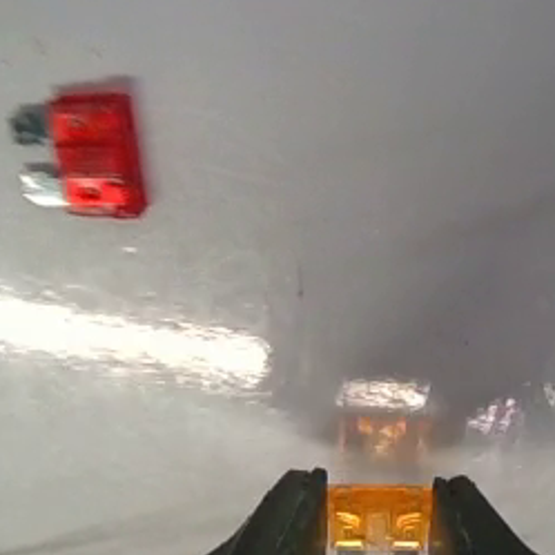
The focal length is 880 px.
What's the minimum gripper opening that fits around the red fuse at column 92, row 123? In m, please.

0.013 m

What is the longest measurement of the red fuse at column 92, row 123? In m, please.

0.019 m

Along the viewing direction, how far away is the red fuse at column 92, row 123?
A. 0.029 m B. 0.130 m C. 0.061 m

B

